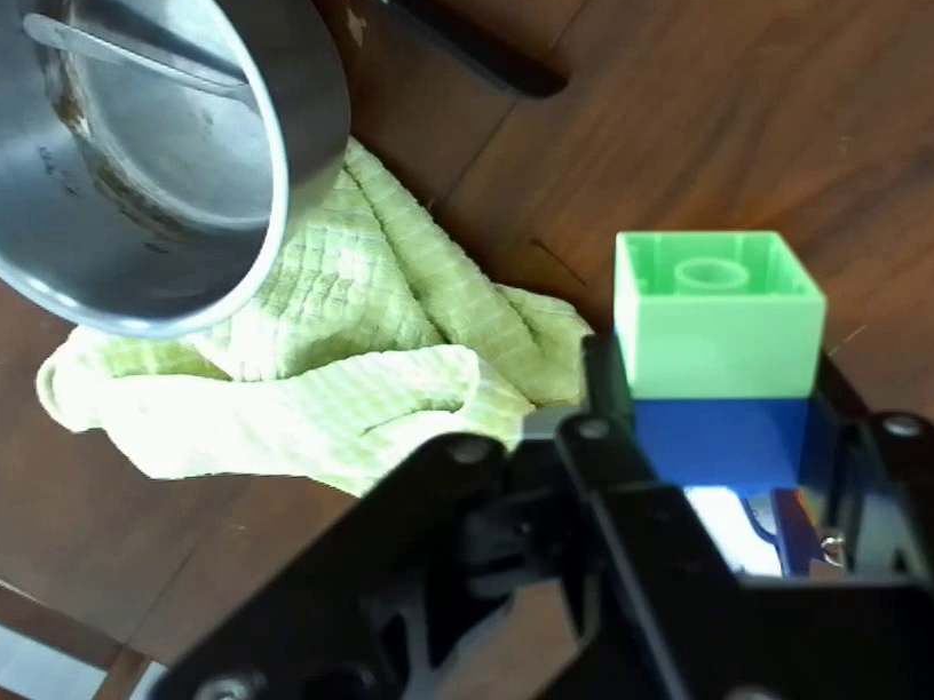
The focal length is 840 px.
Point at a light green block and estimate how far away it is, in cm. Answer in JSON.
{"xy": [719, 297], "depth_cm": 14.4}
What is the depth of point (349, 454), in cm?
44.0
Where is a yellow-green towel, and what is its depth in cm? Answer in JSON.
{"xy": [384, 352], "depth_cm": 37.9}
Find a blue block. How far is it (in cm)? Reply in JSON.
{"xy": [713, 440], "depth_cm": 15.0}
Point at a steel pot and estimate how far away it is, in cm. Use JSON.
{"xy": [118, 183], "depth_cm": 37.6}
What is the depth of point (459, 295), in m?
0.386
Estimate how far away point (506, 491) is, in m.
0.118
